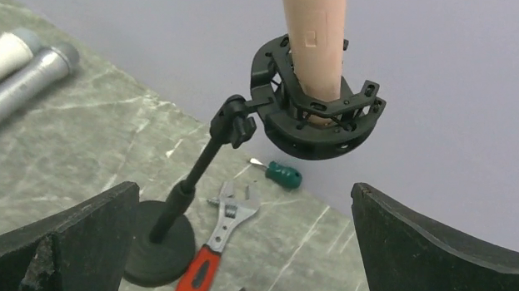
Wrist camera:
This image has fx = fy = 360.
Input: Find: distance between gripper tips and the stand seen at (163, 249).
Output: 33.4 centimetres
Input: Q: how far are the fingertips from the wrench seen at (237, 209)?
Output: 39.0 centimetres
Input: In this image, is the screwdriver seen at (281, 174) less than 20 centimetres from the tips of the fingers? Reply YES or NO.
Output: NO
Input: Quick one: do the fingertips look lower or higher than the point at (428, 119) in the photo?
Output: lower
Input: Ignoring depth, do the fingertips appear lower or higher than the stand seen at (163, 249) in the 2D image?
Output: higher
